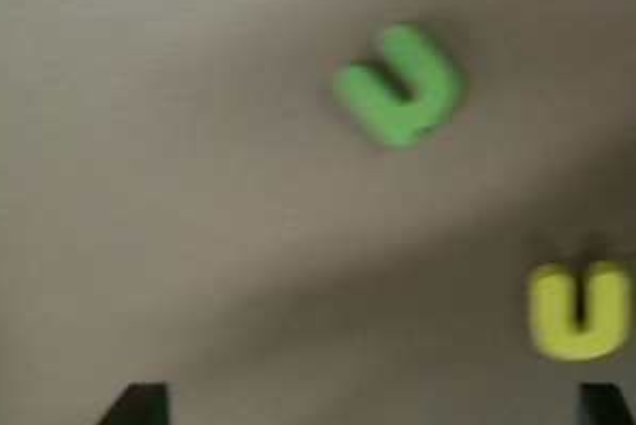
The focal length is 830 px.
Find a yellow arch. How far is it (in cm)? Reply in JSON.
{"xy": [579, 306], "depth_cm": 21.7}
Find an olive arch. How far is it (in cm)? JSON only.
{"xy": [432, 92], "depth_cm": 19.7}
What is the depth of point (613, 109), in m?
0.207
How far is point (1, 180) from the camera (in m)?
0.205
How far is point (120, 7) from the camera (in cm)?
19.8
